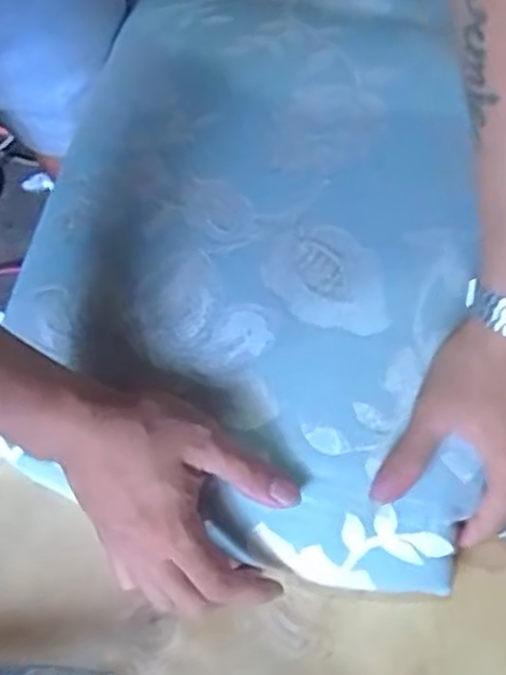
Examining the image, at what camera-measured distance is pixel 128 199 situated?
0.495 metres

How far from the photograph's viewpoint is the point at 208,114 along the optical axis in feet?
1.684

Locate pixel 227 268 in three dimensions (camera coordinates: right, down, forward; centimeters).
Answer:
(-1.5, -4.0, 45.0)

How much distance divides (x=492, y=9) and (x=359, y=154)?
0.174 m

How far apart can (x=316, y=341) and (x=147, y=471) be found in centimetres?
11.5

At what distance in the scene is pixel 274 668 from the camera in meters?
0.415

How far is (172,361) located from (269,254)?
0.273 ft

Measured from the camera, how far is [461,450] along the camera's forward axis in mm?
403

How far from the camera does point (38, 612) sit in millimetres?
451

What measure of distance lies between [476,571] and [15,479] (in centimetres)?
28.1

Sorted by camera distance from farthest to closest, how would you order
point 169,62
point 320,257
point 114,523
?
point 169,62 > point 320,257 > point 114,523

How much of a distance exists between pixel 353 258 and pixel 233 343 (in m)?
0.085

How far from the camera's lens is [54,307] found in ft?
1.547

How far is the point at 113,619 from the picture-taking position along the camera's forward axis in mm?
438

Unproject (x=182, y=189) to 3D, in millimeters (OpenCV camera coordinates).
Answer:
(-44, -92, 485)

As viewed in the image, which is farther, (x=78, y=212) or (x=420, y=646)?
(x=78, y=212)

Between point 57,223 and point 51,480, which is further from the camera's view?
point 57,223

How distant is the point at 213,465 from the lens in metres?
0.388

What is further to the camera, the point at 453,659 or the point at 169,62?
the point at 169,62

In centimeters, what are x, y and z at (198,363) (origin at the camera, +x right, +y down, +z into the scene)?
(-3.0, 1.5, 43.2)

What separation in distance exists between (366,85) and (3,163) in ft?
3.373

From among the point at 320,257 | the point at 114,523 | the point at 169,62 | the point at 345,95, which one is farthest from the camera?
the point at 169,62

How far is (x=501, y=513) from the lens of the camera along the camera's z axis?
1.296ft
